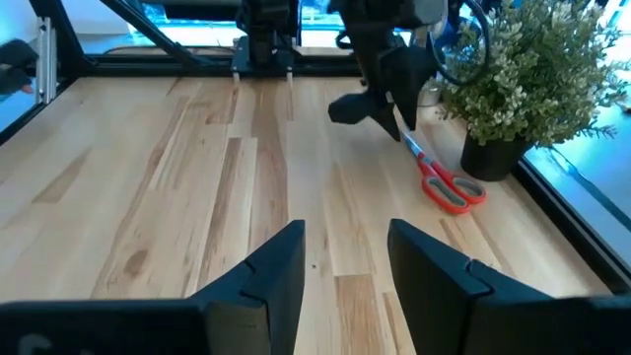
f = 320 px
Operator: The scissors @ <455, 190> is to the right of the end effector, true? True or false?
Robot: true
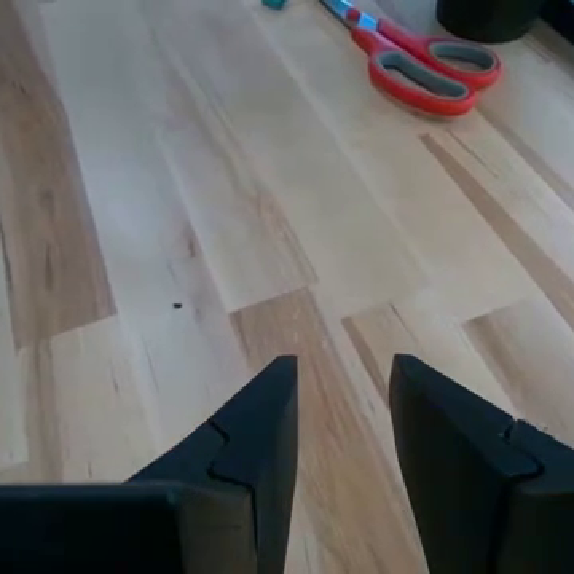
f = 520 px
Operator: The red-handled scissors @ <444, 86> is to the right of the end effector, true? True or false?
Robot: true
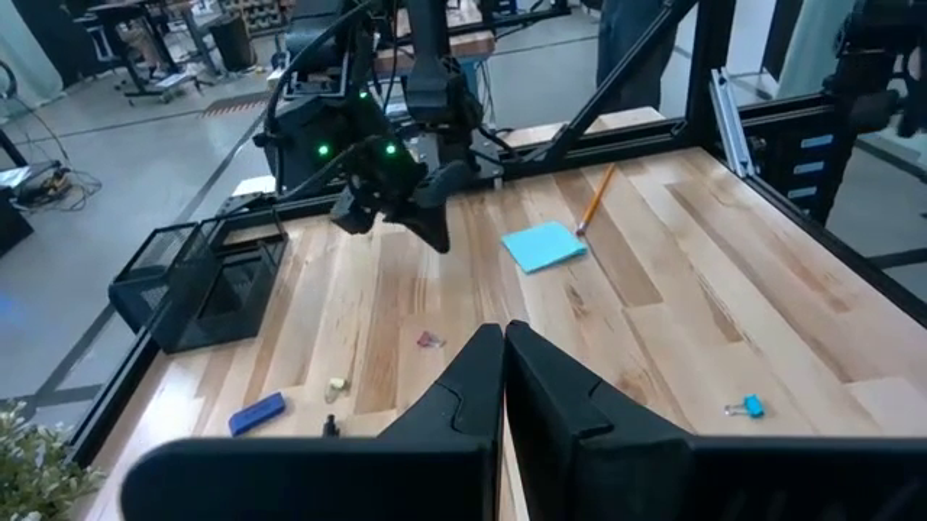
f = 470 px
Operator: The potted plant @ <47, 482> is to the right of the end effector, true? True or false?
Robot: false
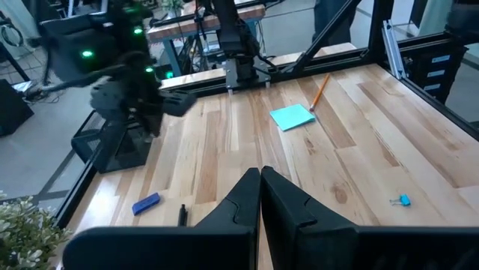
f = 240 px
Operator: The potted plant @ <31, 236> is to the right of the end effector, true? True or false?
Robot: false
